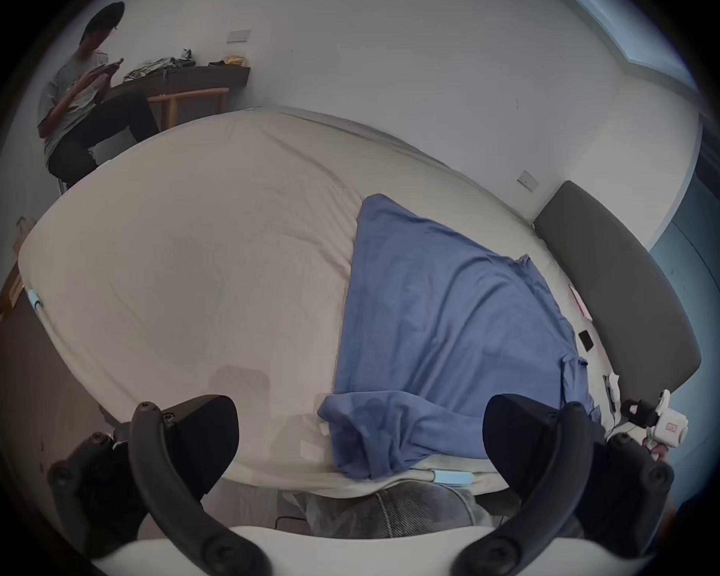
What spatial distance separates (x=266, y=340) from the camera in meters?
0.186

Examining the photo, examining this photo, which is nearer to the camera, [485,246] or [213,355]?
[213,355]

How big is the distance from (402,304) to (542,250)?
116.5 centimetres

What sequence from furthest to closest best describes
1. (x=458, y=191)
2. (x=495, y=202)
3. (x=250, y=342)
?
(x=495, y=202), (x=458, y=191), (x=250, y=342)

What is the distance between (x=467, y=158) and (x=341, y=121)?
798 mm

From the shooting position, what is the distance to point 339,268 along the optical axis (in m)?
0.276

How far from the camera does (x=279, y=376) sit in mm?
170

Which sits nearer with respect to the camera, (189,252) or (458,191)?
(189,252)

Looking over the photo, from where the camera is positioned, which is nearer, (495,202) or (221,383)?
(221,383)

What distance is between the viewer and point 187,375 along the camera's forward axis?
13.6cm

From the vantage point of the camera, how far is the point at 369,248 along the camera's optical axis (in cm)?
32.1

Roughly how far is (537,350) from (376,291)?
35.1 cm

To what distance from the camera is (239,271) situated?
8.63 inches

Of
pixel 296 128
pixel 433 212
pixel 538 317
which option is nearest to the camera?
pixel 538 317

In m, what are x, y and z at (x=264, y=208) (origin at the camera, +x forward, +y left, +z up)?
(0.301, 0.146, 0.122)

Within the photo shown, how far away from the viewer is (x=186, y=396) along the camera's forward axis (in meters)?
0.126

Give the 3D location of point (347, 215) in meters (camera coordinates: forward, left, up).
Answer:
(0.365, 0.022, 0.126)

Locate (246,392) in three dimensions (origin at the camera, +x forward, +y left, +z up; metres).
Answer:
(0.151, 0.094, -0.085)

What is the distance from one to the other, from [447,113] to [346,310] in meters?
1.367

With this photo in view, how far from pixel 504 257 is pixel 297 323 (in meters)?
0.558

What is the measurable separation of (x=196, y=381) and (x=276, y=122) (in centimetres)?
93.3

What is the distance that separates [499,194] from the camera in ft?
4.071

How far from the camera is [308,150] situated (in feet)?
1.728
